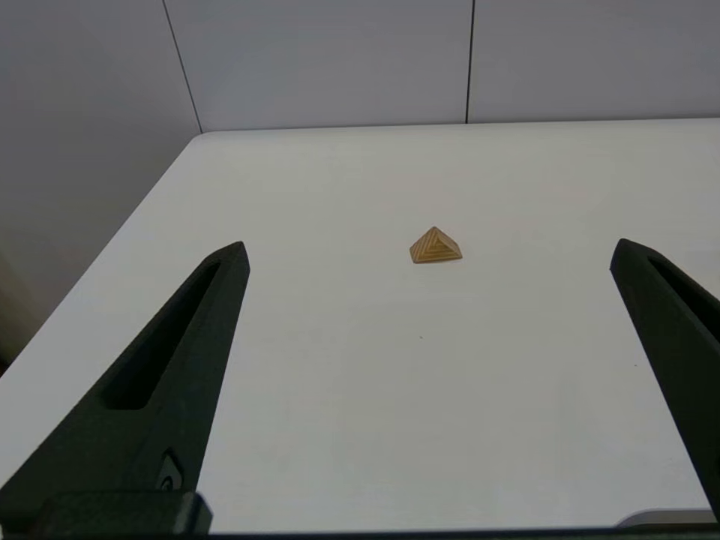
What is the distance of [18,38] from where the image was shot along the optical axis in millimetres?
684

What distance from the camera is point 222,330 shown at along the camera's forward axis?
0.330 ft

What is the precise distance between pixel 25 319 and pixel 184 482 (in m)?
1.193

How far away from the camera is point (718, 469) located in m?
0.078

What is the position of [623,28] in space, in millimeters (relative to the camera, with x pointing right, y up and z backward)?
(349, 320, -611)

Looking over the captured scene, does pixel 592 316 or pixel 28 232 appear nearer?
pixel 592 316

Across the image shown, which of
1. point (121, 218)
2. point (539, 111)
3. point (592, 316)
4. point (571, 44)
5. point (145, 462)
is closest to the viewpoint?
point (145, 462)

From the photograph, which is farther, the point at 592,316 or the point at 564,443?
the point at 592,316

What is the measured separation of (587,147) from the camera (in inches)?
24.36

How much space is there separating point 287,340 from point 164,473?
32.5 cm

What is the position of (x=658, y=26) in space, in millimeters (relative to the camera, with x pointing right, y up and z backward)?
(394, 322, -605)

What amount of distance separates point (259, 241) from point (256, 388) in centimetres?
18.6

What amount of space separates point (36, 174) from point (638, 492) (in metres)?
0.927

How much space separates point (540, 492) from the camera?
28.0cm

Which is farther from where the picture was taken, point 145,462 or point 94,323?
point 94,323

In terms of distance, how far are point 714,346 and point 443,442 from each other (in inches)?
9.92

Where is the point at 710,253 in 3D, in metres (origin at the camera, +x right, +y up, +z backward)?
(0.337, 0.016, -0.435)

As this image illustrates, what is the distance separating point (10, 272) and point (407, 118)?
31.98 inches

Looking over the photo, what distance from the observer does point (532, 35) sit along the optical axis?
626mm

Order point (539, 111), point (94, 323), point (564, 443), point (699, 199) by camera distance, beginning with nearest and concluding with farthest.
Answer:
point (564, 443) → point (94, 323) → point (699, 199) → point (539, 111)

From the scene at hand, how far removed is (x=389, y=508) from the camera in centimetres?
28.2

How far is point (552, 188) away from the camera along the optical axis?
1.794 ft

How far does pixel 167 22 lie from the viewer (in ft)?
2.152
